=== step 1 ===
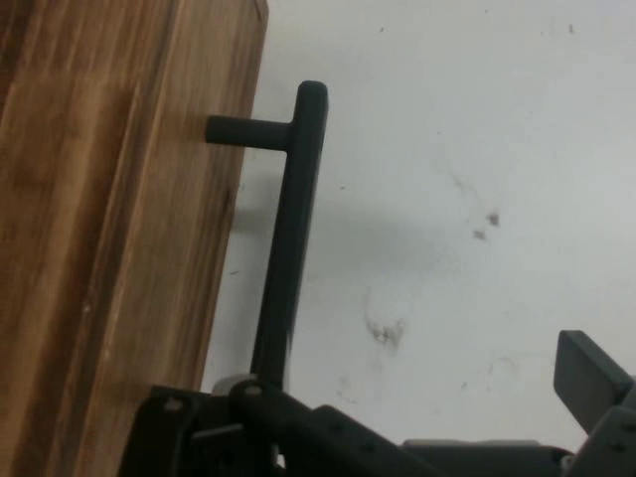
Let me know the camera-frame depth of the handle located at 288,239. The handle located at 288,239 is at a depth of 261 millimeters.
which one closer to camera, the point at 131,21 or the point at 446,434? The nearer to the camera, of the point at 131,21 and the point at 446,434, is the point at 131,21.
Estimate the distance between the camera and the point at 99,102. Measured from the camera, the point at 99,102 is 215 millimeters away.
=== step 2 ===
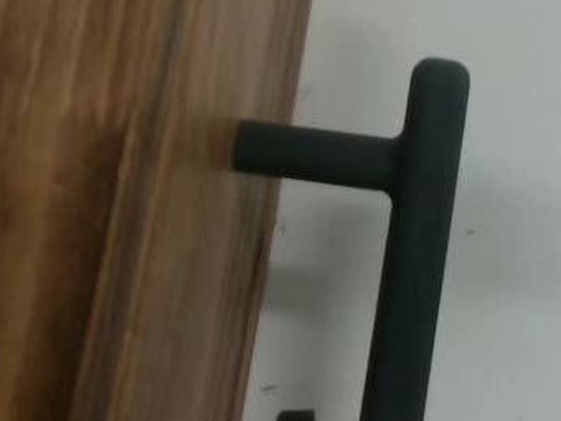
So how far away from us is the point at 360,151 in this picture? The distance between the lens and the point at 360,151 is 243 millimeters.
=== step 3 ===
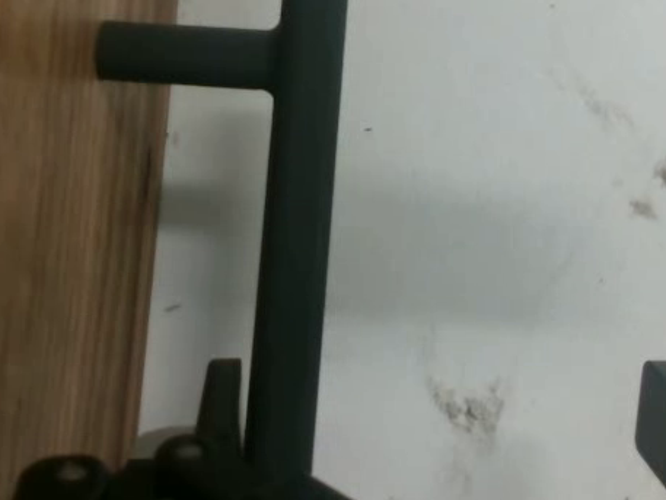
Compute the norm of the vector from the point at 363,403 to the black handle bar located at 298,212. The distance of the point at 363,403 from the black handle bar located at 298,212 is about 89 millimeters.
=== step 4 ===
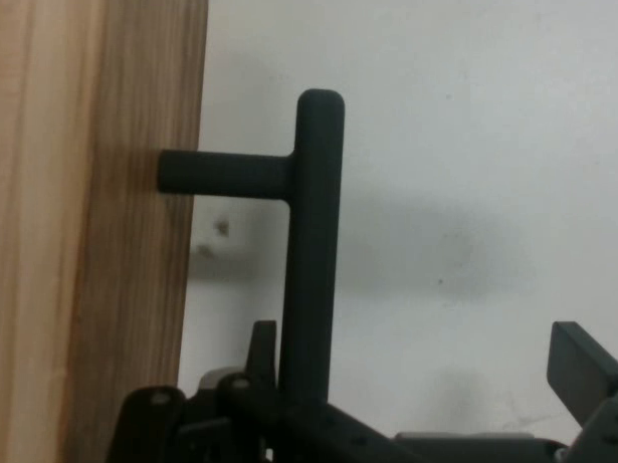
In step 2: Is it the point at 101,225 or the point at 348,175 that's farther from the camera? Looking at the point at 101,225 and the point at 348,175, the one further back is the point at 348,175.
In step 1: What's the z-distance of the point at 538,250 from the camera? The estimated depth of the point at 538,250 from the camera is 324 millimeters.
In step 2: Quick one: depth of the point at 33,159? The estimated depth of the point at 33,159 from the camera is 180 millimeters.
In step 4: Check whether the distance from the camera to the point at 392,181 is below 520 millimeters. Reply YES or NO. YES
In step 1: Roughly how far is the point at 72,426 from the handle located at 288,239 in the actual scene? A straight line from the point at 72,426 to the handle located at 288,239 would be 111 millimeters long.
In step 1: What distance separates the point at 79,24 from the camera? Measured from the camera, the point at 79,24 is 224 millimeters away.
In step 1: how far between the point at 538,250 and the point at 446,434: Measured point to point, the point at 538,250 and the point at 446,434 are 108 millimeters apart.
